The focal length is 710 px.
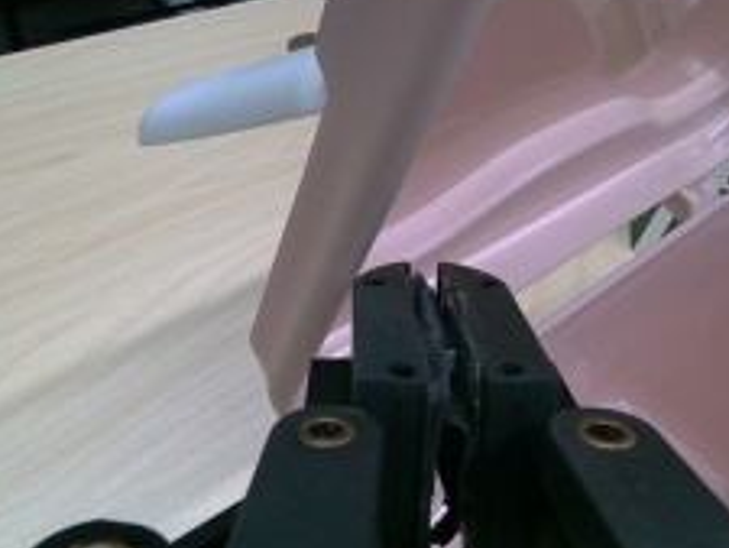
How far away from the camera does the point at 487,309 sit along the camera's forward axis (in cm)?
9.7

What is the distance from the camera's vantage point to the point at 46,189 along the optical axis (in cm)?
37.6

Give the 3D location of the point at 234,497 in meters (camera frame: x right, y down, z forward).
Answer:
(-0.051, 0.088, 0.275)

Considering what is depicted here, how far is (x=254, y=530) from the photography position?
0.058 metres

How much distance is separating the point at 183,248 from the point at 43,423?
11.5 centimetres

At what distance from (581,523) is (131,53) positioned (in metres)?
0.484

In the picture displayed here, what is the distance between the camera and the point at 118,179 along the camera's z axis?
390mm

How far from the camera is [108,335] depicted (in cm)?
31.8

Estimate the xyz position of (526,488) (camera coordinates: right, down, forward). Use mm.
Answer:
(19, 25, 81)

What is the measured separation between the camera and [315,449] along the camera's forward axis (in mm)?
69

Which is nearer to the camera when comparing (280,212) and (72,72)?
(280,212)

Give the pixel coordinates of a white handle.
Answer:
(234, 95)

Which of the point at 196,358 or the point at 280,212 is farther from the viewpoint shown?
the point at 280,212

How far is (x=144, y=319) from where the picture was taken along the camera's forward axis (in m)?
0.327

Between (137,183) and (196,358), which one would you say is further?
(137,183)

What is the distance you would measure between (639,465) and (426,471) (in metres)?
0.024

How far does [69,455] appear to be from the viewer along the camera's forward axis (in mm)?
275

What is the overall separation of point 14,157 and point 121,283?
114 mm
